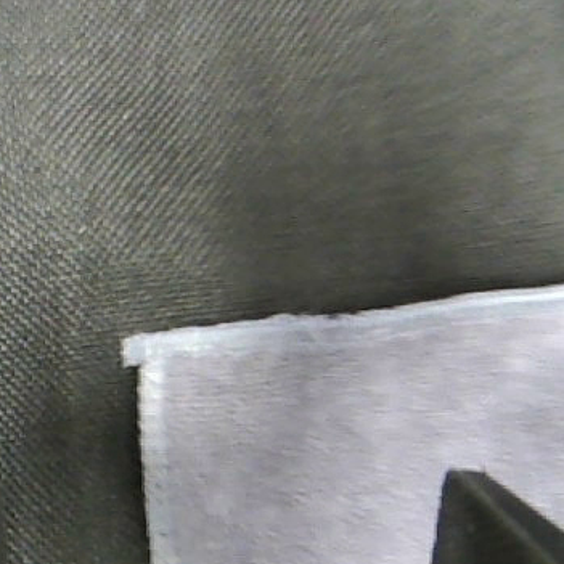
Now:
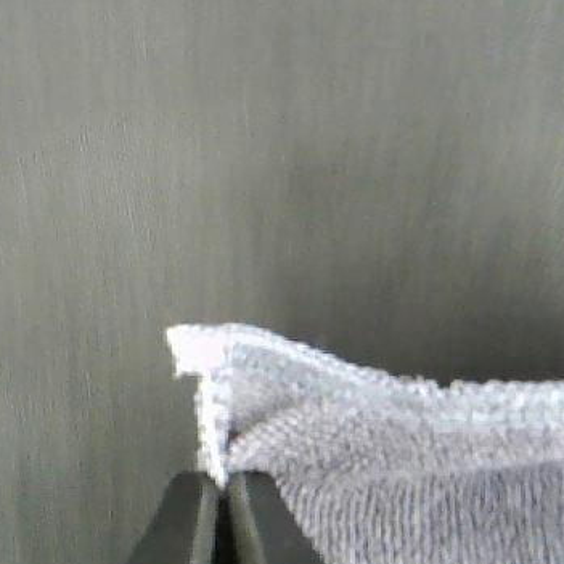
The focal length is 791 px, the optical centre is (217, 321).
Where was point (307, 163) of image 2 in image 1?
out of view
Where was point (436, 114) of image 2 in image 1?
out of view
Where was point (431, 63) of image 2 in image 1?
out of view
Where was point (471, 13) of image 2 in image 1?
out of view
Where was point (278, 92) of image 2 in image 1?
out of view
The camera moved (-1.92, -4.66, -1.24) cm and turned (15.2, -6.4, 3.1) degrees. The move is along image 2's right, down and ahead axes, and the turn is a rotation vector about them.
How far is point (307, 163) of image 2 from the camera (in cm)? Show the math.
In image 1: out of view, so can't triangulate
Estimated depth: about 22.2 cm
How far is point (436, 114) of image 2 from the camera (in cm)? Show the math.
In image 1: out of view, so can't triangulate
Estimated depth: about 22.1 cm
